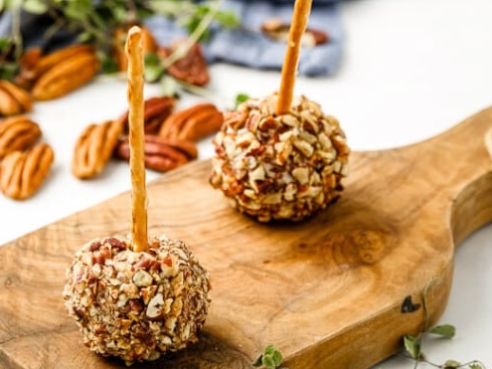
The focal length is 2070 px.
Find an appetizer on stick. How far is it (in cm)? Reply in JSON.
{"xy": [136, 268], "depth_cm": 55.0}
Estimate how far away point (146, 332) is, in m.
0.55
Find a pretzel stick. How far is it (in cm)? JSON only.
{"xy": [136, 137], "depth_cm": 54.2}
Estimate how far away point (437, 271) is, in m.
0.59
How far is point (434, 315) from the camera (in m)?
0.60
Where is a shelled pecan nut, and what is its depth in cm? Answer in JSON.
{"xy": [161, 151], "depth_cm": 67.4}
